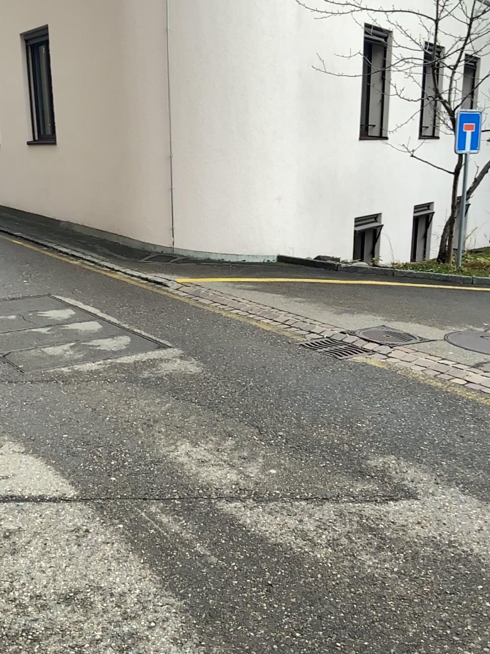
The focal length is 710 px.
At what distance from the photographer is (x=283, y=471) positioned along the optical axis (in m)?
3.45

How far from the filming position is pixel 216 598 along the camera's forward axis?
245 centimetres

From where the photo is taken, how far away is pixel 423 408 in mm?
4420

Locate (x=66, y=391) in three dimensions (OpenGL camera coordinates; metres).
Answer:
(-1.11, -0.40, -4.37)

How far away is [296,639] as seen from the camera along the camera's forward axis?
89.2 inches

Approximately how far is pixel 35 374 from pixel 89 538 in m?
2.10

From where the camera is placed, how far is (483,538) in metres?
2.92

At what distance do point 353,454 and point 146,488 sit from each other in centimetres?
111

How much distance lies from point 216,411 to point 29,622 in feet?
6.63

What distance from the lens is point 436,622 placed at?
2.39m

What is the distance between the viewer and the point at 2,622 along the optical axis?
226cm

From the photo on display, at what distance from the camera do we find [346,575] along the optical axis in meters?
2.63

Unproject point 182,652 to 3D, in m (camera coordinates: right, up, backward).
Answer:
(-0.19, -1.01, -2.17)

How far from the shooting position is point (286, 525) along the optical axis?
296 centimetres

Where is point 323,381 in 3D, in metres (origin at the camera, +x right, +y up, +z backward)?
(0.53, -0.37, -4.86)
